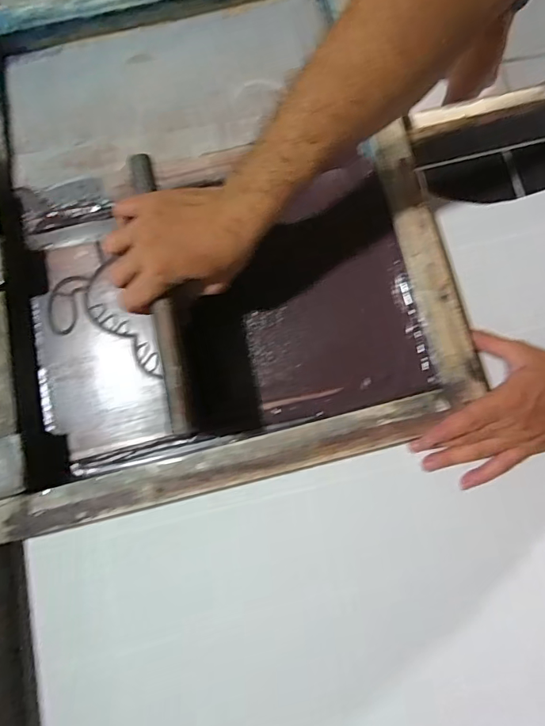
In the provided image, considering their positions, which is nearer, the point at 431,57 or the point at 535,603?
the point at 431,57

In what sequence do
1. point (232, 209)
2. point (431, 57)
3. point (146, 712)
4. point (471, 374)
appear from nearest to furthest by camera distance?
point (431, 57) → point (232, 209) → point (471, 374) → point (146, 712)

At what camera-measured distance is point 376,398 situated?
0.485 meters

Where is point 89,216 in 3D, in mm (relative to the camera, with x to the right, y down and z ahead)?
(-200, -166, 528)

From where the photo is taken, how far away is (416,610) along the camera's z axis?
1.610 feet

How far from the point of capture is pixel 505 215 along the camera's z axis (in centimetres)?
48.2

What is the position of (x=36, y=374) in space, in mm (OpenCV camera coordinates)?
(-236, 6, 512)

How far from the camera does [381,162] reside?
18.45 inches

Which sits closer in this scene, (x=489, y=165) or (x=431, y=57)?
(x=431, y=57)

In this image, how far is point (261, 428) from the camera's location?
0.497m

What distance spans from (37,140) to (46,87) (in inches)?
2.82

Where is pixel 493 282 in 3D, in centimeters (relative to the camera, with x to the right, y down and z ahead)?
(23.6, -8.8, 48.2)

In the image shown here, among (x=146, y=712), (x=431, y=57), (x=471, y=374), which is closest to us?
(x=431, y=57)

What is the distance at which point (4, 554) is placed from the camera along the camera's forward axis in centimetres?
51.7

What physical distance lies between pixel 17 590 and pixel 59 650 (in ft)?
0.226

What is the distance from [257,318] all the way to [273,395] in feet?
0.264

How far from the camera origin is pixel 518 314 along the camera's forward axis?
48.1 centimetres

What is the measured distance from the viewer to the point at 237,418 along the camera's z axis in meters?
0.498

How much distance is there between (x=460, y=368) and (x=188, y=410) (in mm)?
252

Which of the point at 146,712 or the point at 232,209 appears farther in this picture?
the point at 146,712

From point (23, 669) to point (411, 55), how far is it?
0.612 metres

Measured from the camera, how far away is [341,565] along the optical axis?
0.502m

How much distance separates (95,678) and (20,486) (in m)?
0.198
